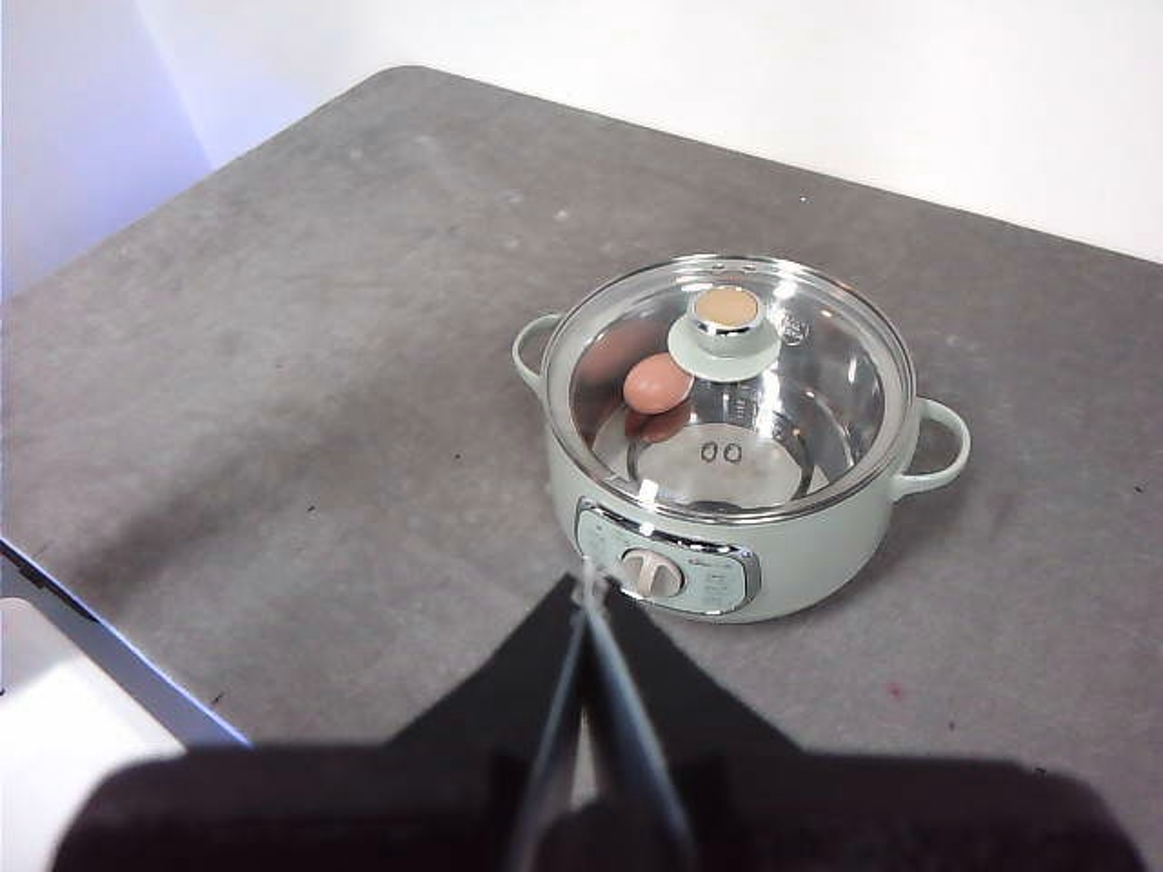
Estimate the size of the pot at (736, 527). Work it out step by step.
True size ≈ 25.3 cm
Edge pixels: (571, 538), (878, 312)
Size in the image = √((878 − 571)² + (538 − 312)²) = 381 px
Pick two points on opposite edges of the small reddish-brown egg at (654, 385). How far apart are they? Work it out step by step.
True size ≈ 4.2 cm
Edge pixels: (635, 366), (674, 405)
Size in the image = √((674 − 635)² + (405 − 366)²) = 55 px
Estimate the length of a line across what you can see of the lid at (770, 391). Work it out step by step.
True size ≈ 23.3 cm
Edge pixels: (545, 381), (912, 398)
Size in the image = √((912 − 545)² + (398 − 381)²) = 367 px
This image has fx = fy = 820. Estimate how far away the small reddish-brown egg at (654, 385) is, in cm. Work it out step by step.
Depth = focal length × true size ÷ size in the image = 820 × 4.2 ÷ 55 = 62.6 cm
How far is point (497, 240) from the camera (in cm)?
86.3
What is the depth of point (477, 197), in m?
0.917
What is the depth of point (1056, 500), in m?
0.604
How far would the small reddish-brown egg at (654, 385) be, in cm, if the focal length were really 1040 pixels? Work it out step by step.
Depth = focal length × true size ÷ size in the image = 1040 × 4.2 ÷ 55 = 79.4 cm
